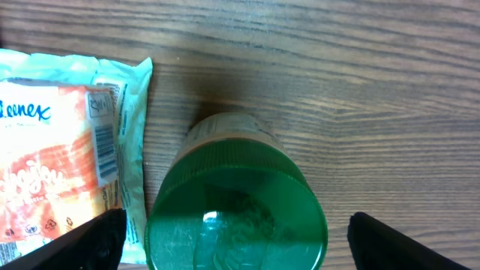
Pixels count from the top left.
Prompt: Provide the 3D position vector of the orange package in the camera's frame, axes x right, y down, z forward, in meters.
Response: -0.081, 0.017, 0.108

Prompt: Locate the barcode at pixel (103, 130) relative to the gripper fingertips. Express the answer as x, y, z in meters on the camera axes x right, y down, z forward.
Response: -0.064, -0.036, 0.021

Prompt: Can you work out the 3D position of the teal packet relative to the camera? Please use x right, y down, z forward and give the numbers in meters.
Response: -0.093, -0.036, 0.135

